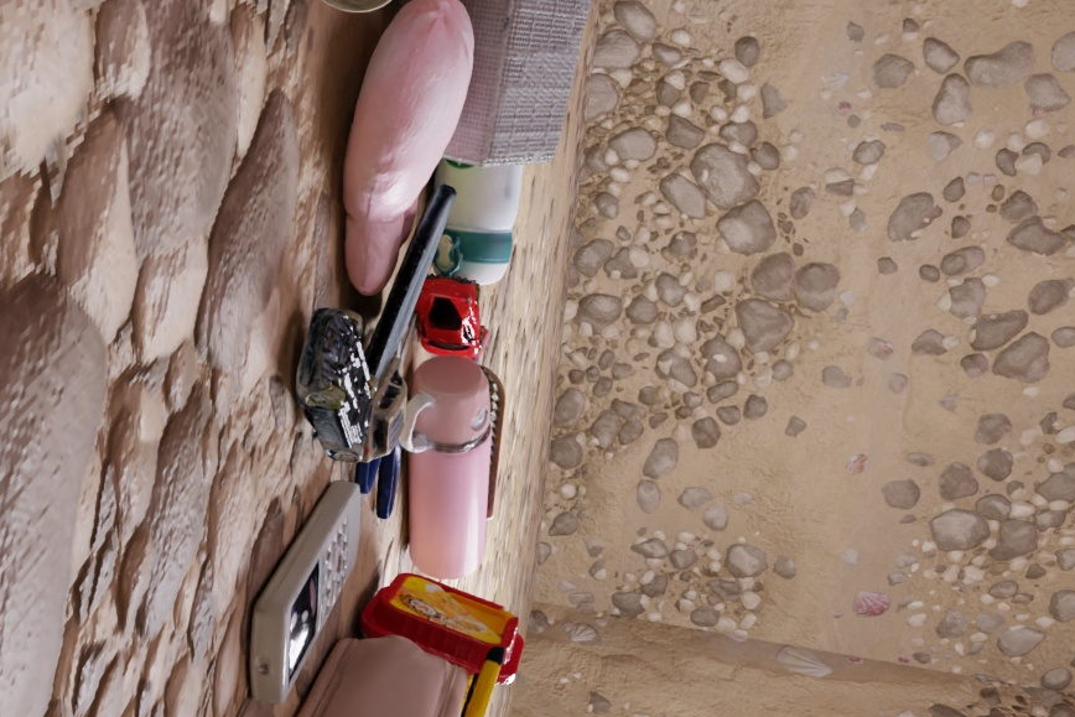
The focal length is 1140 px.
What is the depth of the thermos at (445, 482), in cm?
90.5
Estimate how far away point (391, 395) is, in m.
0.772
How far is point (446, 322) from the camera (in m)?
0.842
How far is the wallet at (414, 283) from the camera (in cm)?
66.9
